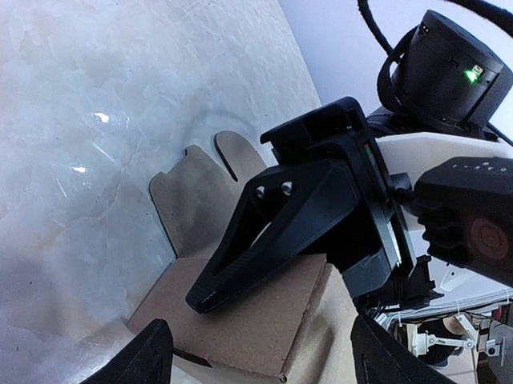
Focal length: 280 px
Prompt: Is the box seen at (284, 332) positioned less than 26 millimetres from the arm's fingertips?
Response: Yes.

